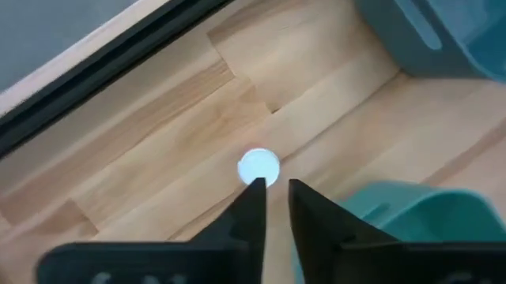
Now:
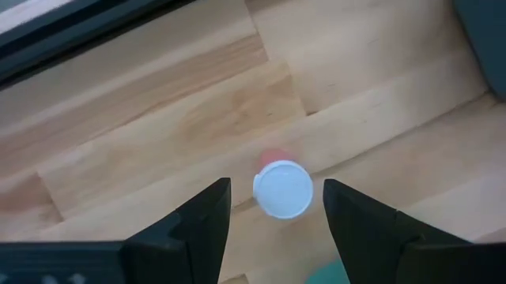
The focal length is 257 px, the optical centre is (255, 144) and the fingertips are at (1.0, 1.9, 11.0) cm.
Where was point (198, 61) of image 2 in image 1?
[182, 87]
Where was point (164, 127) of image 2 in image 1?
[166, 142]
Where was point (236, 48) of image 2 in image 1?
[209, 72]
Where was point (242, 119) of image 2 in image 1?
[224, 124]
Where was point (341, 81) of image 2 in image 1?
[292, 83]
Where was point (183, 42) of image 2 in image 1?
[167, 75]
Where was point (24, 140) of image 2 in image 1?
[56, 174]
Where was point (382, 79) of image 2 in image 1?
[322, 75]
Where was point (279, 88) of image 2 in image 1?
[247, 96]
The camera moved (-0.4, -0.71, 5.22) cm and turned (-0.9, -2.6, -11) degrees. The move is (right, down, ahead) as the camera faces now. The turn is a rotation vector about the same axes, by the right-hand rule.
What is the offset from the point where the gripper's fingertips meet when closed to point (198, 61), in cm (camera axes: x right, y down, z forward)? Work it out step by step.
In image 1: (182, 87)
Lens distortion: small
With the camera's turn undone = (182, 87) rotated by (0.9, 2.6, 11) degrees = (207, 72)
Parallax in y = 72 - 61 = 11 px
Pixels from centre = 72 - 144 = -72 px
Depth = (focal length * move down - pixels from centre * move ahead) / parallax = (257 * (-0.71) - (-72) * 5.22) / 11 = (-182.47 - (-375.84)) / 11 = 193.37 / 11 = 17.6 cm
Right of the camera = (x - centre x) * depth / focal length = (198 - 255) * 17.6 / 257 = -3.9 cm
Down from the camera = (y - centre y) * depth / focal length = (61 - 144) * 17.6 / 257 = -5.7 cm
From the fingertips = (right, down, depth) - fingertips = (-3.9, -5.7, 17.6) - (1.0, 1.9, 11.0) = (-4.9, -7.6, 6.6) cm
Between the fingers? no
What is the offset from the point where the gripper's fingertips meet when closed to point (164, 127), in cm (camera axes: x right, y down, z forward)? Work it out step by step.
In image 1: (166, 142)
Lens distortion: small
With the camera's turn undone = (166, 142) rotated by (0.9, 2.6, 11) degrees = (181, 122)
Parallax in x = 181 - 164 = 17 px
Pixels from centre = 181 - 255 = -74 px
Depth = (focal length * move right - pixels from centre * move ahead) / parallax = (257 * (-0.4) - (-74) * 5.22) / 17 = (-102.8 - (-386.28)) / 17 = 283.48 / 17 = 16.7 cm
Right of the camera = (x - centre x) * depth / focal length = (164 - 255) * 16.7 / 257 = -5.9 cm
Down from the camera = (y - centre y) * depth / focal length = (127 - 144) * 16.7 / 257 = -1.1 cm
From the fingertips = (right, down, depth) - fingertips = (-5.9, -1.1, 16.7) - (1.0, 1.9, 11.0) = (-6.9, -3.0, 5.7) cm
Between the fingers? no
